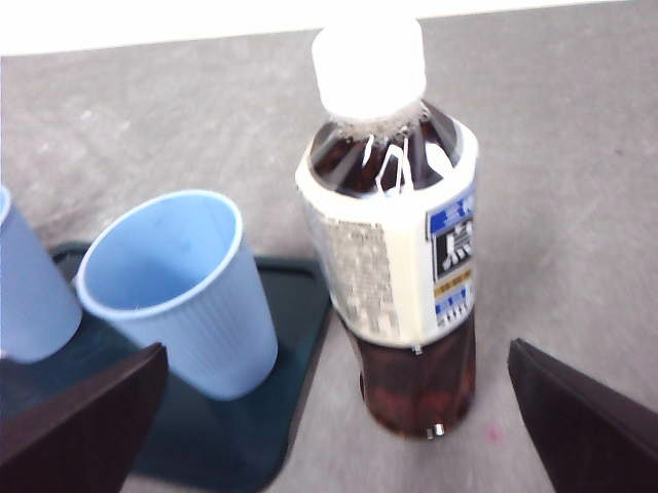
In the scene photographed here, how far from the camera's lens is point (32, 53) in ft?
2.485

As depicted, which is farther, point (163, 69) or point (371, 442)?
point (163, 69)

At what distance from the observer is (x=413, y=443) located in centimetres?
25.2

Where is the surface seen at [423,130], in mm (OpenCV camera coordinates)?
(27, -36, 145)

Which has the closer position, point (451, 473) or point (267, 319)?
point (451, 473)

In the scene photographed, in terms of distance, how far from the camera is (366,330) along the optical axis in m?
0.178

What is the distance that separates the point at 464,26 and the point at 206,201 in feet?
1.472

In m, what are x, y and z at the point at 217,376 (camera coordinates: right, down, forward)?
(-0.067, 0.074, 0.261)

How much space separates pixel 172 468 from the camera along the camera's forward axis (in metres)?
0.259

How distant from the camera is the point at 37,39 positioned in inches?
28.73

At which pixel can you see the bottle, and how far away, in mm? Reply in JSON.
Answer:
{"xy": [396, 236], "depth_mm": 145}

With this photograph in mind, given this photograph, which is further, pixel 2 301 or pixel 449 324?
pixel 2 301

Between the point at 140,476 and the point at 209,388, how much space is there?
5.9 cm

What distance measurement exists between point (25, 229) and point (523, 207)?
341mm

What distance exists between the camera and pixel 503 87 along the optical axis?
1.515 feet

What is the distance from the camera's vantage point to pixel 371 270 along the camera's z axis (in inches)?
6.00

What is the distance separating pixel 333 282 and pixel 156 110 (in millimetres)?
476

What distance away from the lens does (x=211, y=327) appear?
8.94 inches
